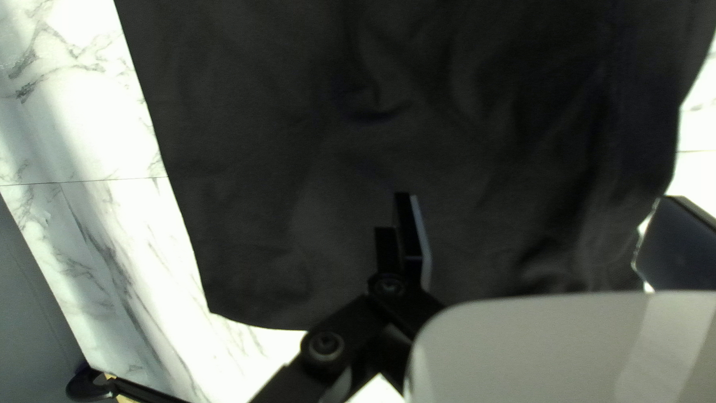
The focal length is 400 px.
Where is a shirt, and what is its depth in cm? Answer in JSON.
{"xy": [462, 134], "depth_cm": 22.0}
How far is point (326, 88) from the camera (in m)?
0.253
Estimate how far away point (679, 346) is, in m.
0.068
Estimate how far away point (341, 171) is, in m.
0.265
